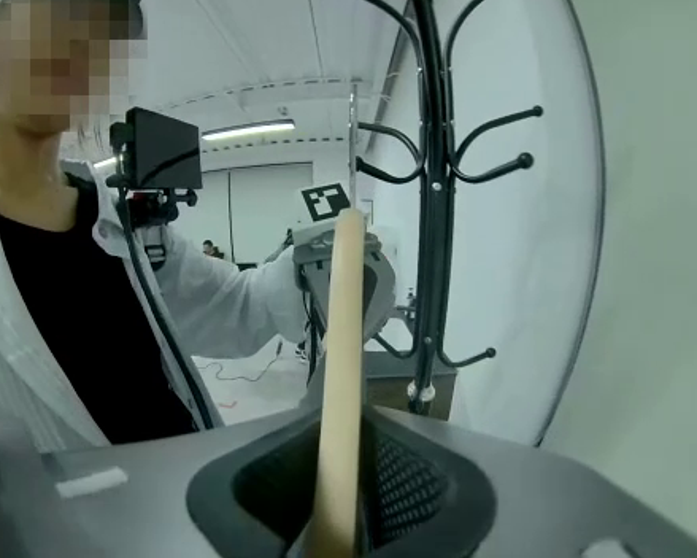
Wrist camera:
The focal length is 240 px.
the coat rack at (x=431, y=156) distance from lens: 31 centimetres.
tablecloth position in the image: Tablecloth not visible.
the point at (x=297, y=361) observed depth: 216 centimetres.
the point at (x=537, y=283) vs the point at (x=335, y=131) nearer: The point at (x=537, y=283).
